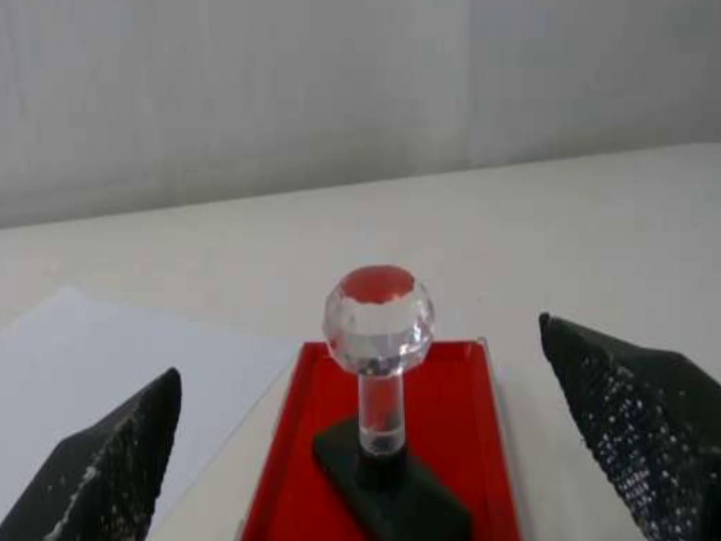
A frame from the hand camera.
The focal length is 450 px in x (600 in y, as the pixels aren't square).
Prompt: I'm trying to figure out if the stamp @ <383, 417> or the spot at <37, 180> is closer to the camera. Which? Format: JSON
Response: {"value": "stamp @ <383, 417>"}

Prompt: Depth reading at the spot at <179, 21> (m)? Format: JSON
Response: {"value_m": 0.447}

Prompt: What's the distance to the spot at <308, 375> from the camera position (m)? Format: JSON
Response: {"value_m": 0.214}

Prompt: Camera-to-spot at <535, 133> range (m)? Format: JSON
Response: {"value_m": 0.493}

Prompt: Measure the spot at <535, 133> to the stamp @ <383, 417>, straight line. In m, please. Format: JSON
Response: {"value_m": 0.413}

